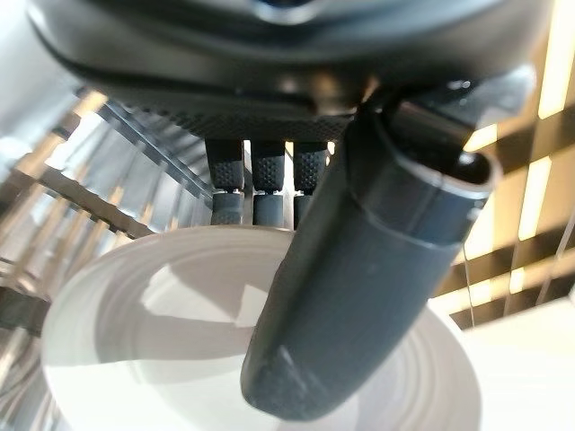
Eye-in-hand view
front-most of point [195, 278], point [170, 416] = Point [195, 278]
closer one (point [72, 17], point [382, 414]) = Point [72, 17]
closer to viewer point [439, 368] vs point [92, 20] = Point [92, 20]
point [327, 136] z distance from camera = 98 mm
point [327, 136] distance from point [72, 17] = 73 mm
